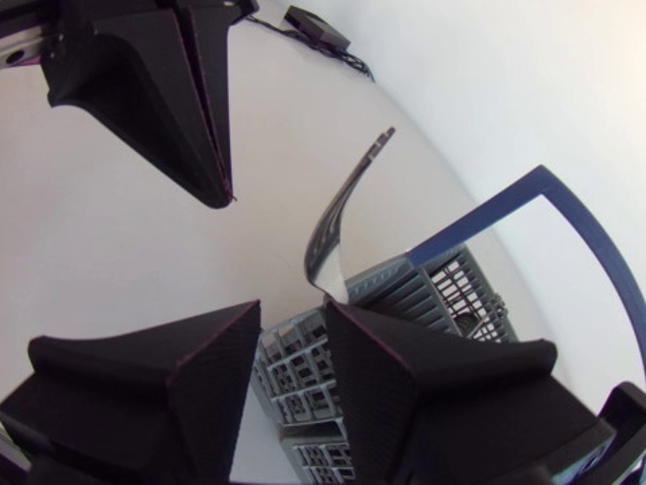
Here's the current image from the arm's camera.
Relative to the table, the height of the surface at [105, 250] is 0 mm.
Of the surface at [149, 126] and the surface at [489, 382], the surface at [489, 382] is higher.
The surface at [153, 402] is 162 mm above the table.
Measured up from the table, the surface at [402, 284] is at 107 mm.
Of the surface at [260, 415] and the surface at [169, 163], the surface at [260, 415] is lower.
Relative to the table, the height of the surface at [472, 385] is 185 mm.
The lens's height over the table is 211 mm.
